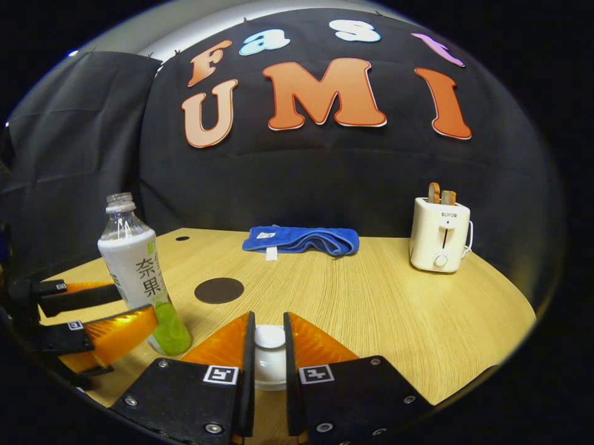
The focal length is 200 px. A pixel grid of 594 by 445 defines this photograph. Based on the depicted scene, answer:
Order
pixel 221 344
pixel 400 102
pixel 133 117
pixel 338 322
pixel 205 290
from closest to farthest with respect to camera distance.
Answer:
1. pixel 221 344
2. pixel 338 322
3. pixel 205 290
4. pixel 400 102
5. pixel 133 117

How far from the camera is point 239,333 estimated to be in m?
0.106

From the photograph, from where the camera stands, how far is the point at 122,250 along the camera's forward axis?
11.0 cm

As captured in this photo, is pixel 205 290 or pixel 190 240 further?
pixel 190 240

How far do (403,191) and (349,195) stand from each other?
0.541 ft

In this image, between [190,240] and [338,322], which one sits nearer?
[338,322]

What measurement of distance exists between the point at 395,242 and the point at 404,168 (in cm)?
24.8

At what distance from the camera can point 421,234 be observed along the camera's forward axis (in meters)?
0.363

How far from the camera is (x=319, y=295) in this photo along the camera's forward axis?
12.62 inches

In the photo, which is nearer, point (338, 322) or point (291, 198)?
point (338, 322)

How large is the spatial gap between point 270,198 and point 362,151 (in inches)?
13.53

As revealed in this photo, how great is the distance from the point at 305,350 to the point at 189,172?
821 mm

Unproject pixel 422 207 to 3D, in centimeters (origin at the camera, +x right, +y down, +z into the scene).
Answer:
(27.0, -3.7, 35.9)

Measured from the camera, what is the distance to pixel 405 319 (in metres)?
0.229

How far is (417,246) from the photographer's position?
37.2cm

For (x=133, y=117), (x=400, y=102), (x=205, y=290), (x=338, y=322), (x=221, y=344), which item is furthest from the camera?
(x=133, y=117)

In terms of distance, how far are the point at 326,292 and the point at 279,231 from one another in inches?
13.91

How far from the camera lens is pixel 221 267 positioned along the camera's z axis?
1.443 ft

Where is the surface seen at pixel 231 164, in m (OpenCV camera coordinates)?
(-0.224, -0.237, 0.644)

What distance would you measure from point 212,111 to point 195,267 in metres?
0.643

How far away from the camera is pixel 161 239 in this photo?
0.665m

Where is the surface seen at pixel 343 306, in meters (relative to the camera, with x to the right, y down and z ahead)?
(0.079, 0.150, 0.283)

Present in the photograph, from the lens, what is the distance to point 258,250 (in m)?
0.546
